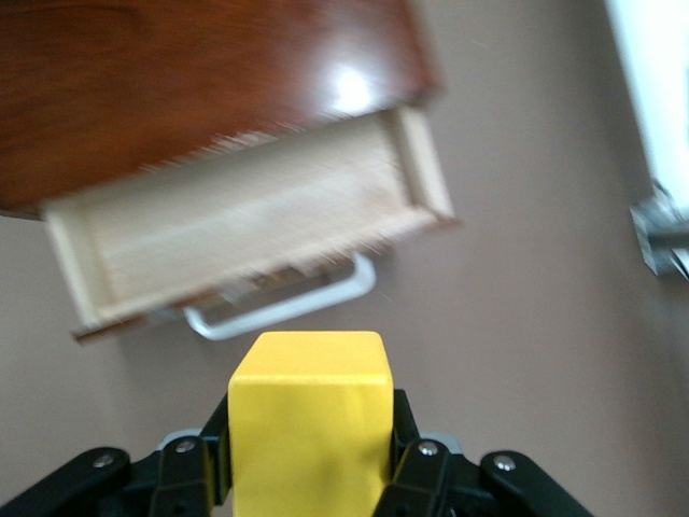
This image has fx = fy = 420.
1. Taking the yellow block at [309, 392] as the reference, is the drawer at [256, 207] farther or closer from the camera's point of view?
farther
2. The white handle is the goal; which way does the yellow block at [309, 392] move relative to the camera: farther or closer?
farther
3. Looking at this image, is the drawer at [256, 207] narrow enough for a gripper whose fingers open to 0.05 m? Return a boolean.
False
4. Up or down: where is the drawer at [256, 207] in the image relative to the yellow block at [309, 392]?
up
5. Toward the drawer at [256, 207] in the image: is the white handle moved up or down?
up
